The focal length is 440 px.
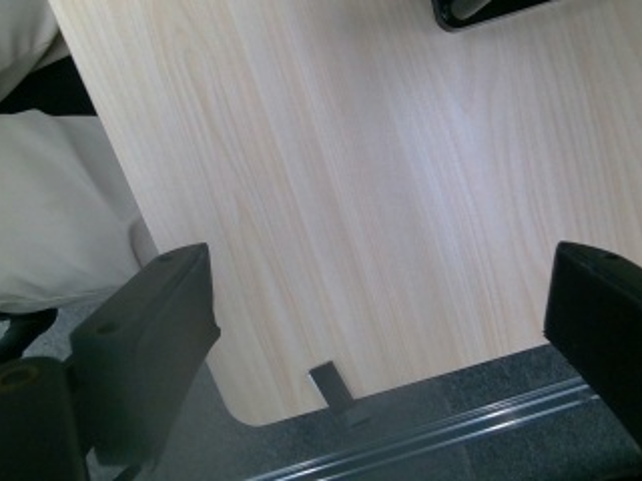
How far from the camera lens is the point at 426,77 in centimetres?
28.6

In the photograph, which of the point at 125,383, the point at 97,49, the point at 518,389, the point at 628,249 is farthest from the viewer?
the point at 518,389

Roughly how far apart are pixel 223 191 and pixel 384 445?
3.327 feet

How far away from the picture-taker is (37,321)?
22.63 inches

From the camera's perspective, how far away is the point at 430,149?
298mm

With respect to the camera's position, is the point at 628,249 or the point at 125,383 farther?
the point at 628,249

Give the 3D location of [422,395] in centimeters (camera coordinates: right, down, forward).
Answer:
(25.3, 38.7, 107.2)

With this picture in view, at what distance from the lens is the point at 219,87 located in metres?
0.292

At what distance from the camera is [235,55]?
28.6 centimetres

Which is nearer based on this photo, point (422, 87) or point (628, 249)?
point (422, 87)

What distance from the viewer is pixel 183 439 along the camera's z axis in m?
1.145

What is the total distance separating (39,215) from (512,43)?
1.316 ft

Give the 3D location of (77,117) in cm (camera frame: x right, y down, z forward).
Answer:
(-24.2, -12.3, 44.2)

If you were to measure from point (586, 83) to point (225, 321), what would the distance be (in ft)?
1.003

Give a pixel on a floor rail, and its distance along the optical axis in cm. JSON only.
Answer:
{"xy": [476, 425], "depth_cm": 108.9}

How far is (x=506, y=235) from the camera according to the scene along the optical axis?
312 mm

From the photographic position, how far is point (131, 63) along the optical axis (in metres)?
0.289

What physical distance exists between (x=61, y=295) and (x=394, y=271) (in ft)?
1.030
